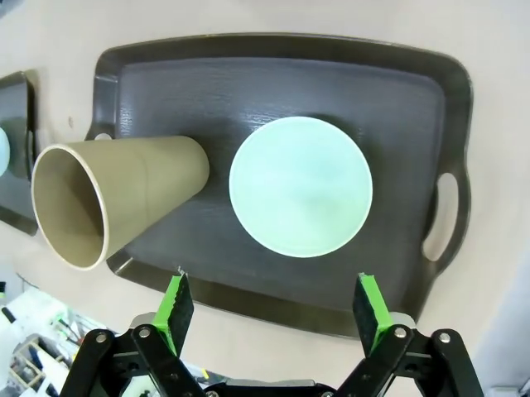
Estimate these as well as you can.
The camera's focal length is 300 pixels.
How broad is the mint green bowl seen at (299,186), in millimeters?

The mint green bowl seen at (299,186): about 114 mm.

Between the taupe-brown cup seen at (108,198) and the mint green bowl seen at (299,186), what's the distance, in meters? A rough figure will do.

Somewhere around 0.17 m.

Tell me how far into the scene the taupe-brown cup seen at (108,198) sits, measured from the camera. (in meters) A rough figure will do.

Its depth is about 0.16 m.

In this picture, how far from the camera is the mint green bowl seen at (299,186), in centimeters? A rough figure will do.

Depth: 28 cm.

